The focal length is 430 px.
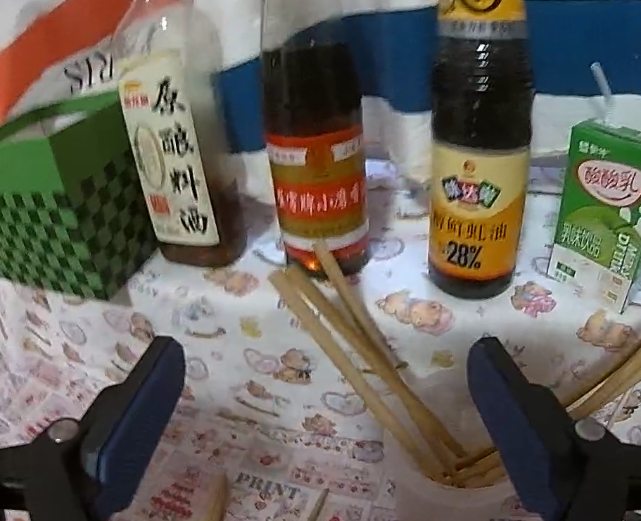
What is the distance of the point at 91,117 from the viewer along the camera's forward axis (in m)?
0.254

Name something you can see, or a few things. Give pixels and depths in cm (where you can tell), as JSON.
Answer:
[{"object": "dark bottle", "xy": [478, 146], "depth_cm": 20.5}, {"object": "table", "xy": [260, 385], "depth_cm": 33.1}, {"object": "clear cup", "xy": [443, 498]}]

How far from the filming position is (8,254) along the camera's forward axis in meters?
0.304

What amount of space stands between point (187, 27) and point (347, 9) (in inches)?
4.03

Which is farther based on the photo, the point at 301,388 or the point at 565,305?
the point at 301,388

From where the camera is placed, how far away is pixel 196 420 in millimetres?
370

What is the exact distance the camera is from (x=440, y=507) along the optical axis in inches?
8.53

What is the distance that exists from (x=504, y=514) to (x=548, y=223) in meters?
0.227

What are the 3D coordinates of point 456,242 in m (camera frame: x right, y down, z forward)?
(0.079, -0.010, 0.242)

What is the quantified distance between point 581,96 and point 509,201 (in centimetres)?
9.3

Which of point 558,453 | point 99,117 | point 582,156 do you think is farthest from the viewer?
point 99,117

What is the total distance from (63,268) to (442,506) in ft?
1.000

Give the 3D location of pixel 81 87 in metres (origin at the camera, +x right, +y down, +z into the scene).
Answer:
(-0.238, -0.166, 0.355)

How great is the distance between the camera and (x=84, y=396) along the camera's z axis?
39.3 centimetres

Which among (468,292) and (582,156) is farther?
(468,292)

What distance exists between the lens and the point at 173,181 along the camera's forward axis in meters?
0.280

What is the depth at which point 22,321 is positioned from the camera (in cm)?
39.3

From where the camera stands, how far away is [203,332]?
315mm
